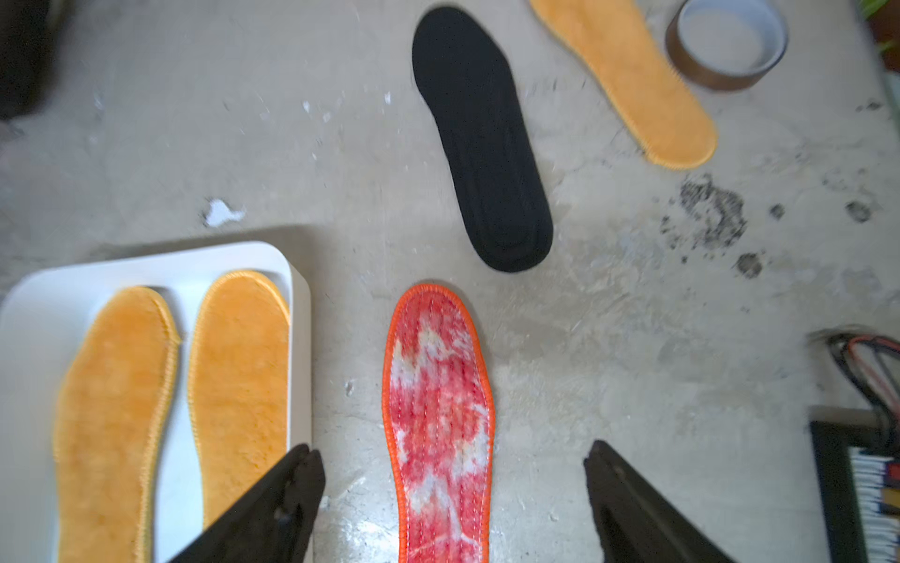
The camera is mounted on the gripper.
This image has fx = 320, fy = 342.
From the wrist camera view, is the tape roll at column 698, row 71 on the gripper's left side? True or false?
False
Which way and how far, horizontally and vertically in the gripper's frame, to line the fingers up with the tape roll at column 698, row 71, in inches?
8.0 in to the right; 4.6 in up
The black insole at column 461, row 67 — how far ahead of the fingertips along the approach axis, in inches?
About 10.0 in
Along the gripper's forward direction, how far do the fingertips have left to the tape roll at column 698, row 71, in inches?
About 9.5 in
